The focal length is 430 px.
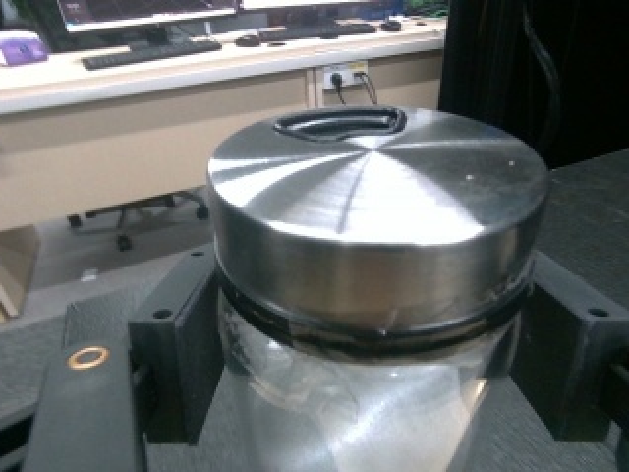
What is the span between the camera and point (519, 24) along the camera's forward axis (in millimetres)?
1276

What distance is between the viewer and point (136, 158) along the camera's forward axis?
4.503ft

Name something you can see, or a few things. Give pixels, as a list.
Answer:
- steel-lidded glass jar (370, 227)

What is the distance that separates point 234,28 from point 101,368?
188.7 cm

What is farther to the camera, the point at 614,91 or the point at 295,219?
the point at 614,91

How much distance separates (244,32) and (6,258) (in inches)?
47.32

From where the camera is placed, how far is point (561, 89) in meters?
1.30

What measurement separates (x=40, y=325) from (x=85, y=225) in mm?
673

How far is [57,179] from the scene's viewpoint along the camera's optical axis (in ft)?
4.31

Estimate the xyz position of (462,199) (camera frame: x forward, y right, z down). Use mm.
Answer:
(60, 21, -5)

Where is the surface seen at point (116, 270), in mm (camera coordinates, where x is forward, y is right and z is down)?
(1698, -779, 136)

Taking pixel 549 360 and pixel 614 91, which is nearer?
pixel 549 360

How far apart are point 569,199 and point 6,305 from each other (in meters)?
1.70

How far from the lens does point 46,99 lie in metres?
1.18

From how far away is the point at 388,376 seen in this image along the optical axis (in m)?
0.06

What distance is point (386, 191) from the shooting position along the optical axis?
6.2 centimetres

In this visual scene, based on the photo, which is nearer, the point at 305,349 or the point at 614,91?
the point at 305,349

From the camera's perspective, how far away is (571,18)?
1190mm
